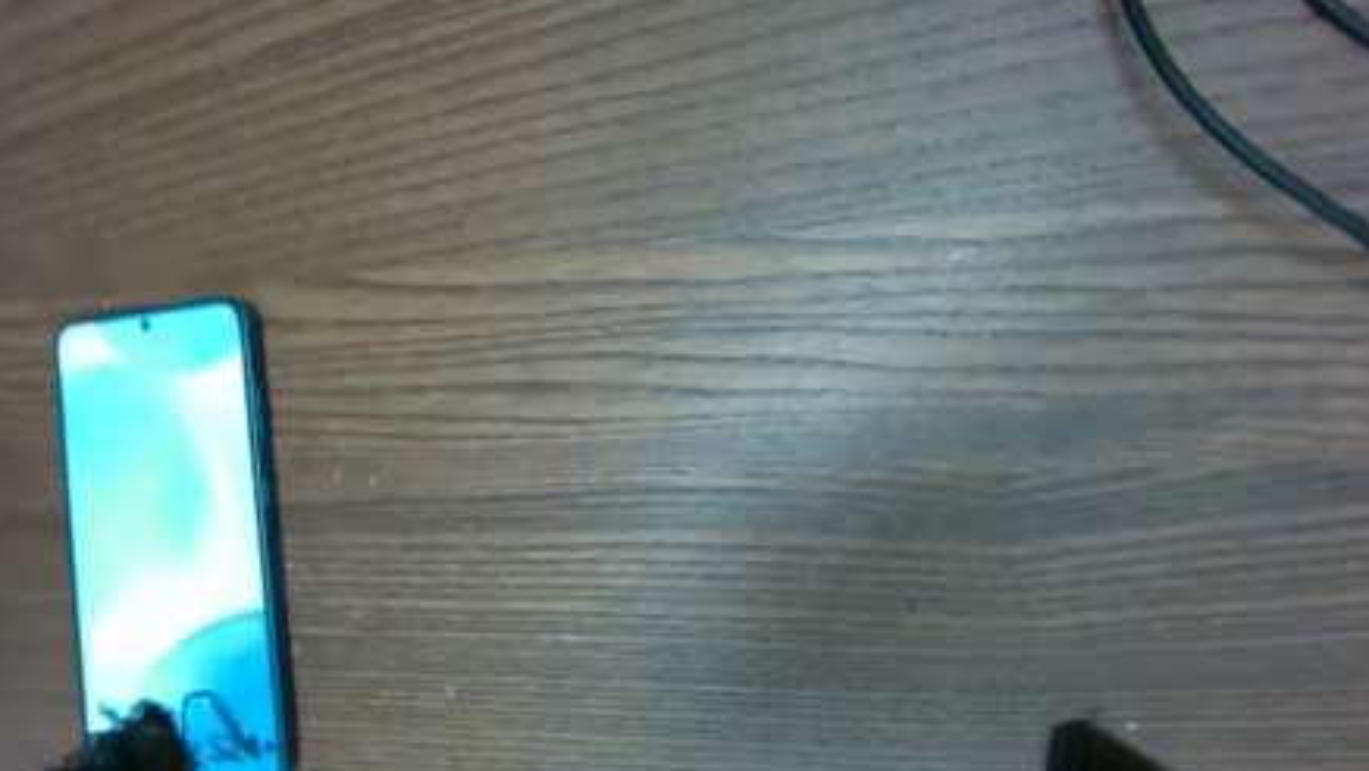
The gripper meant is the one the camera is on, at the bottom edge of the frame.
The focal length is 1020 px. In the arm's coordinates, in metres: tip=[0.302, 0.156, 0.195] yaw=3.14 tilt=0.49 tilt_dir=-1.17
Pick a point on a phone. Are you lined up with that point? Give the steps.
Phone: at (161, 365)
Spot straight below the gripper: (782, 534)
Error right in the picture ≈ -0.201 m
Error up in the picture ≈ 0.050 m
Picture right, in the arm's axes = (cos(yaw), sin(yaw)) = (cos(3.14), sin(3.14)) = (-1.000, 0.002)
Picture up, in the arm's axes = (-sin(yaw), cos(yaw)) = (-0.002, -1.000)
Move = error right · picture right + error up · picture up = -0.201 · (-1.000, 0.002) + 0.050 · (-0.002, -1.000) = (0.201, -0.050) m
Target = tip + move = (0.302, 0.156) + (0.201, -0.050) = (0.503, 0.106) m
Distance to move = √(0.201² + (-0.050)²) = 0.207 m
Lined up (within 0.02 m)? 0.207 ≥ 0.02, so no
